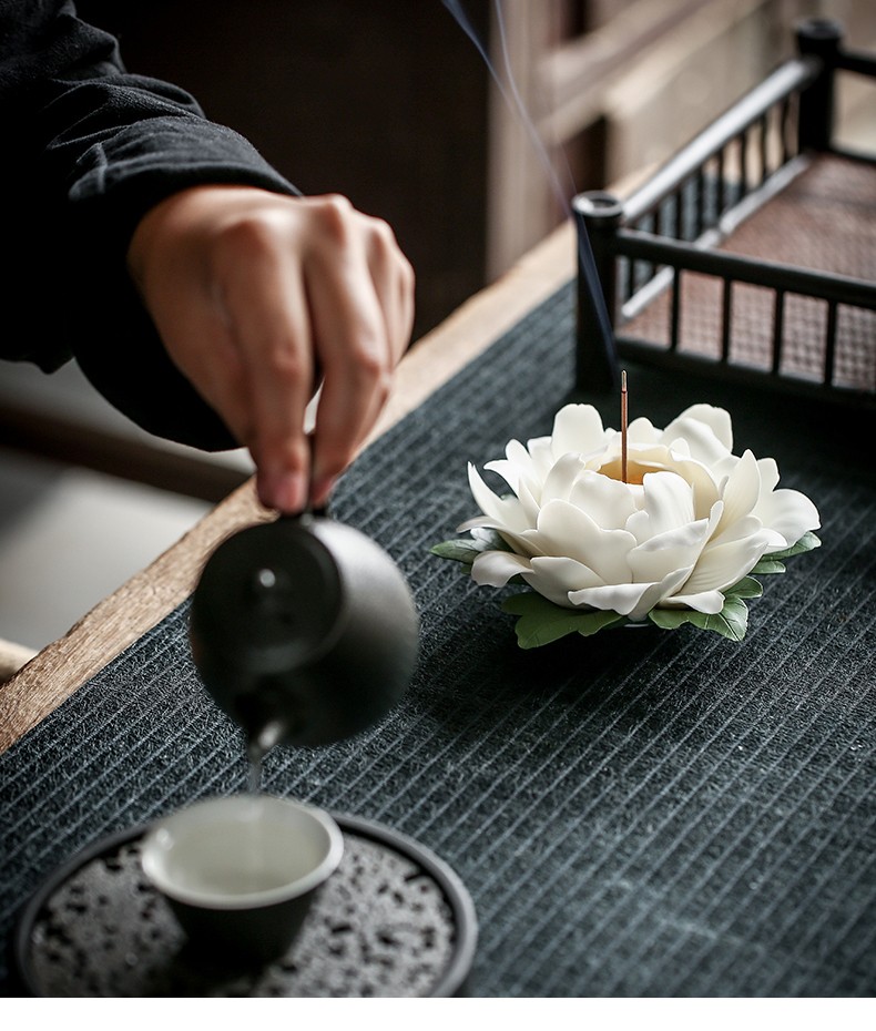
width across the black teapot near column 303, row 632:
3.2 in
object width the ceramic cup near column 242, row 870:
2.6 in
which farther the black teapot near column 303, row 632 or the incense stick near column 623, row 425:
the incense stick
